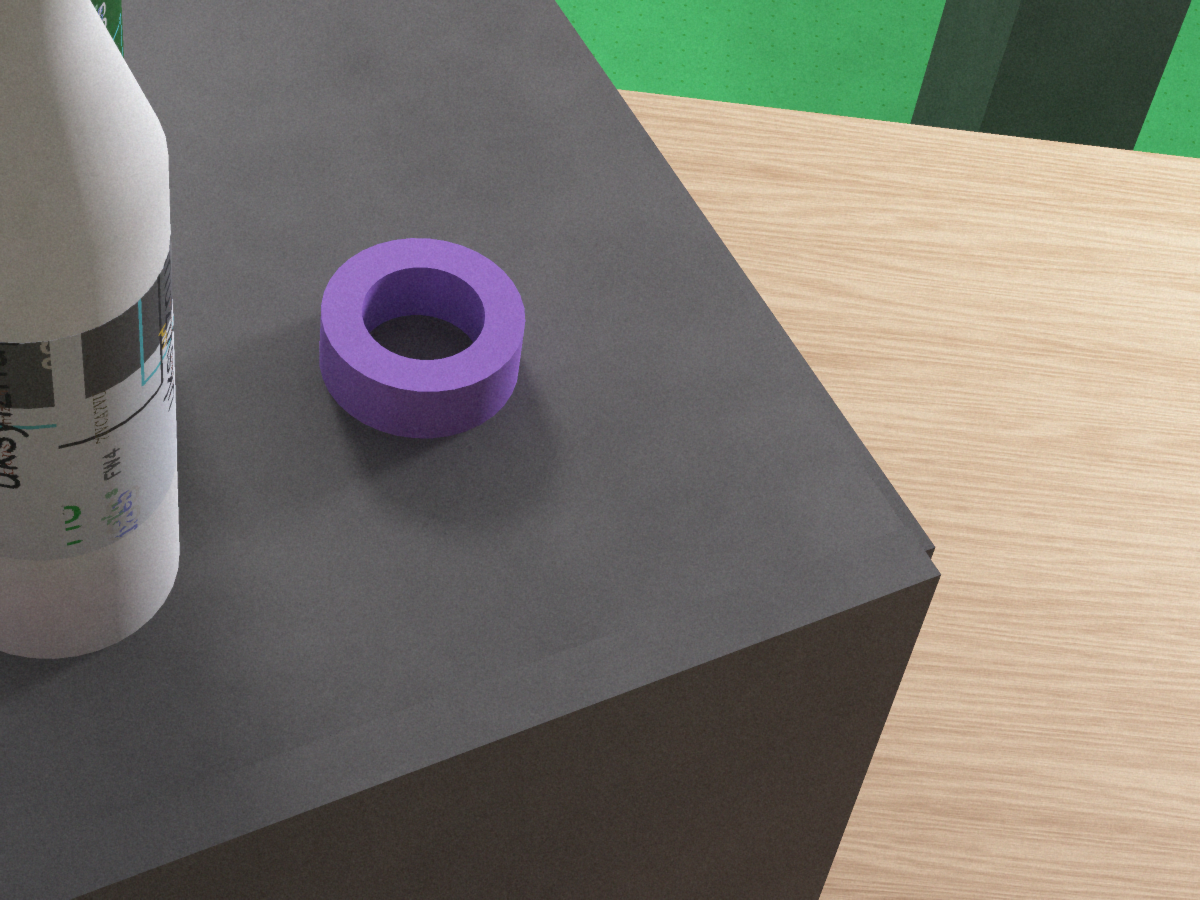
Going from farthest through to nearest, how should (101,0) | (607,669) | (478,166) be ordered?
(478,166), (607,669), (101,0)

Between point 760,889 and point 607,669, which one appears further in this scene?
point 760,889

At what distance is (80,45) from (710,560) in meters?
0.230

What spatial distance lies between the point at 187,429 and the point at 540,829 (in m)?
0.137

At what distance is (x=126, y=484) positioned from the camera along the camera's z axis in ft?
1.833

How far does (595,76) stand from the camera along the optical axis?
0.743 m

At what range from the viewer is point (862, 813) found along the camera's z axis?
90.7 cm

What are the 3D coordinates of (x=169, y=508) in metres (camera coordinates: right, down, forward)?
(-0.101, 0.014, 0.588)

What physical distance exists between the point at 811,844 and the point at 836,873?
0.511 ft

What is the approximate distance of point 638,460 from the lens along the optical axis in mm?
655

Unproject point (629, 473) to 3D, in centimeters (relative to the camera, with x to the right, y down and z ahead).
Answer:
(0.8, 0.6, 65.2)

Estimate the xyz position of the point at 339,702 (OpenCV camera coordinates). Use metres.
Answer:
(-0.062, 0.060, 0.599)

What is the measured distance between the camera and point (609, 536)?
2.094 feet

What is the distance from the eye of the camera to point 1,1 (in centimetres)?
45.6

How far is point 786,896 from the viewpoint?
0.762 meters

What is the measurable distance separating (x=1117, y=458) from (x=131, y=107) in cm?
61.5

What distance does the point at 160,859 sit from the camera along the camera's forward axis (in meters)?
0.567

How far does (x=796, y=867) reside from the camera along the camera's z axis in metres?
0.748

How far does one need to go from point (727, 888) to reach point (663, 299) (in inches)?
6.93

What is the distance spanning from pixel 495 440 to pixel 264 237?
0.302 feet

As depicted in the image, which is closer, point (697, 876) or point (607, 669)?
point (607, 669)

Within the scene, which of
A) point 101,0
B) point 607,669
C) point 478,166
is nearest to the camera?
point 101,0
